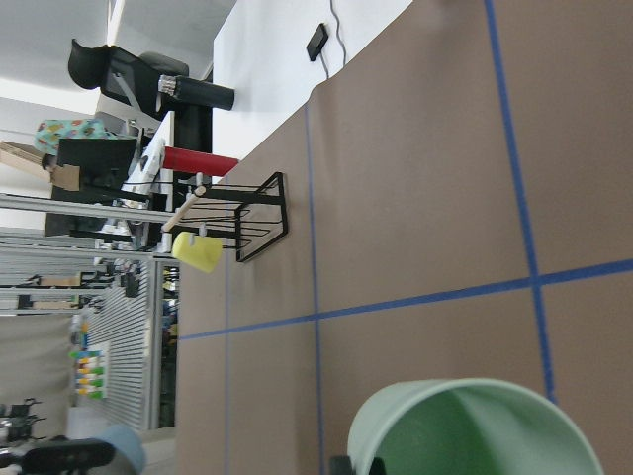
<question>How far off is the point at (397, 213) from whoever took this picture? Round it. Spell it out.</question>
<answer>sixty-three centimetres</answer>
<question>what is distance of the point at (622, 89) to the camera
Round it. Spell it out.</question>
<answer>thirty-nine centimetres</answer>
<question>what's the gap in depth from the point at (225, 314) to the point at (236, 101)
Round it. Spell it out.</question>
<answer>thirty-four centimetres</answer>
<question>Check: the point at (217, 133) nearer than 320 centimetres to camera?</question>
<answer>yes</answer>
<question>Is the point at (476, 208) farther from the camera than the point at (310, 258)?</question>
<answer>no</answer>
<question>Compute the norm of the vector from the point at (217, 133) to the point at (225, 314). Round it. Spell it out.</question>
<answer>seventy-four centimetres</answer>
